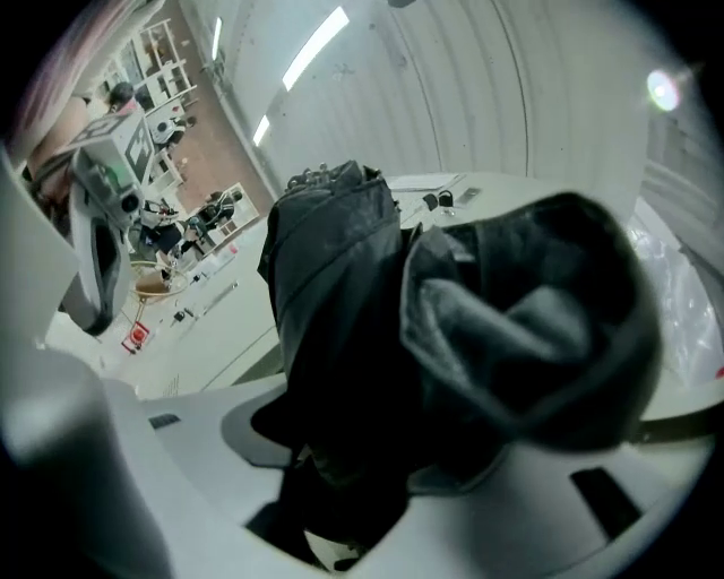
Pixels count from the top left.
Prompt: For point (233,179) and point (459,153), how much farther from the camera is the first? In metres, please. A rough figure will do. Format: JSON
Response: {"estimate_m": 2.1}

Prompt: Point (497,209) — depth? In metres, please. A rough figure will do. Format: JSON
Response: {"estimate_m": 0.2}

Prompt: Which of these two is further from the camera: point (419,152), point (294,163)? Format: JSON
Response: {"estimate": "point (294,163)"}

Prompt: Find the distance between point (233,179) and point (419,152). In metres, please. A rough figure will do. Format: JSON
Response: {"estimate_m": 4.3}

